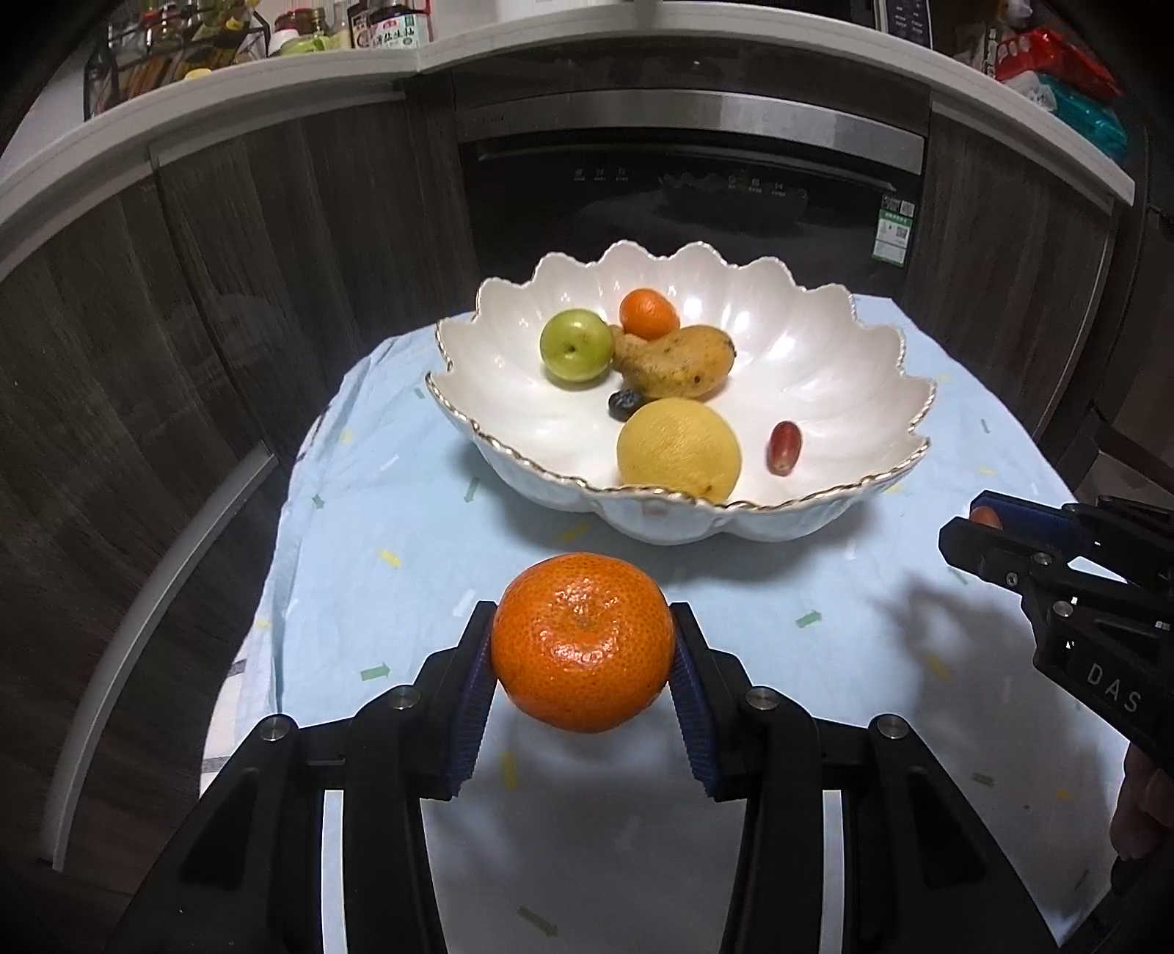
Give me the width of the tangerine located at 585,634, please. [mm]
41 millimetres
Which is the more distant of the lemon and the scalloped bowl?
The scalloped bowl
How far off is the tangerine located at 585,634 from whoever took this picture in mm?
92 millimetres
